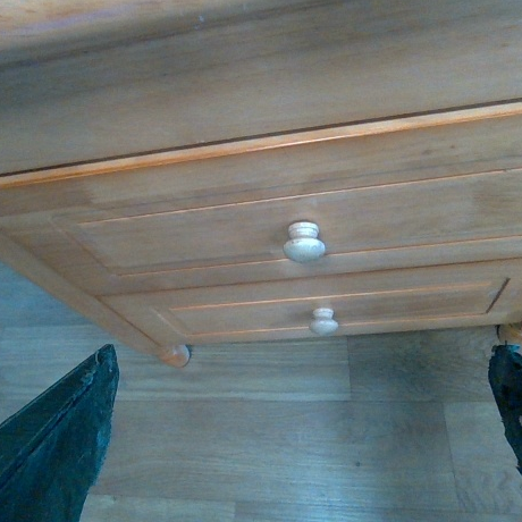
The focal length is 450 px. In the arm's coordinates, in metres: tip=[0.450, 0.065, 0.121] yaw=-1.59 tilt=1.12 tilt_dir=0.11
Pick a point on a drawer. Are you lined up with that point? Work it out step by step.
Drawer: pixel (404, 217)
Where the gripper would land if lowered straight down: (369, 509)
Offset right in the picture ≈ 0.047 m
Offset up in the picture ≈ 0.127 m
Picture right, in the arm's axes = (cos(yaw), sin(yaw)) = (cos(-1.59), sin(-1.59)) = (-0.019, -1.000)
Picture up, in the arm's axes = (-sin(yaw), cos(yaw)) = (1.000, -0.019)
Move = offset right * picture right + offset up * picture up = 0.047 * (-0.019, -1.000) + 0.127 * (1.000, -0.019) = (0.126, -0.049) m
Target = tip + move = (0.450, 0.065) + (0.126, -0.049) = (0.576, 0.016) m
Length of the move = sqrt(0.126^2 + (-0.049)^2) = 0.135 m
Lined up (within 0.02 m)? 0.135 >= 0.02, so no
